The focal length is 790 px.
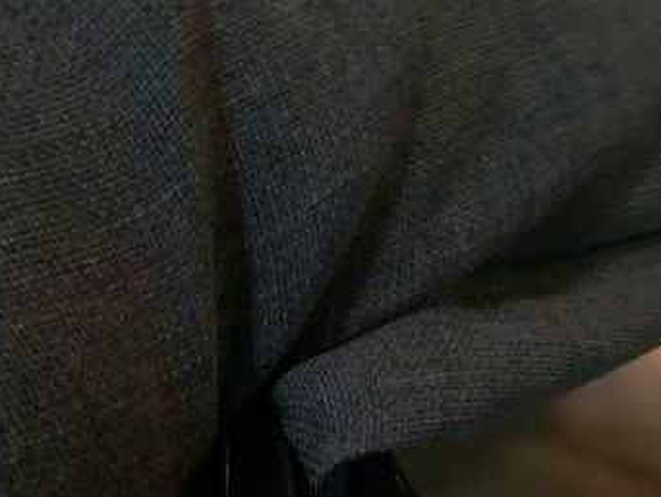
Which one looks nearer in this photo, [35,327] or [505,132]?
[35,327]

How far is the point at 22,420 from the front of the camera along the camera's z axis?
0.181 feet

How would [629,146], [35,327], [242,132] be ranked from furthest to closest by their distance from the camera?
1. [629,146]
2. [242,132]
3. [35,327]

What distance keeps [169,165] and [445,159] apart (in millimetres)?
36

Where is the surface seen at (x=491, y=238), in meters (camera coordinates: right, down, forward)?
(0.019, -0.001, 0.097)

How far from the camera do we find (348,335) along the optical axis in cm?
9.0

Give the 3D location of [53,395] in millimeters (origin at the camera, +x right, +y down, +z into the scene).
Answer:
(-21, 11, 57)

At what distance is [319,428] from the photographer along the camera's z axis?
8.2 centimetres

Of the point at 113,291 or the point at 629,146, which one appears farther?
the point at 629,146

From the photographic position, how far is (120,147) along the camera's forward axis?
0.068 meters

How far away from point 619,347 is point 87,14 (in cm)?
7.8

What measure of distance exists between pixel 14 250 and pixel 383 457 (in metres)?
0.043

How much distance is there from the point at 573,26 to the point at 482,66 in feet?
0.064

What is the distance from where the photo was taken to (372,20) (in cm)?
9.1

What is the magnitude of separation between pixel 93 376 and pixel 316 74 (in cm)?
4.0

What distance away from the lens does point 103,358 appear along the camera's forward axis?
0.203 ft

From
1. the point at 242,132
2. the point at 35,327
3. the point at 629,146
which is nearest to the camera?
the point at 35,327

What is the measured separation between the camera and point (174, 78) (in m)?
0.073

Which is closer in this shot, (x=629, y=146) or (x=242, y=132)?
(x=242, y=132)

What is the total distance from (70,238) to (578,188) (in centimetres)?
6.8

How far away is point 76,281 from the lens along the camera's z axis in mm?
62

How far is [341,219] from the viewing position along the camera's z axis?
0.081 m

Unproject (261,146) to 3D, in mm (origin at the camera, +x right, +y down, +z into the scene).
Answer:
(-7, -10, 79)
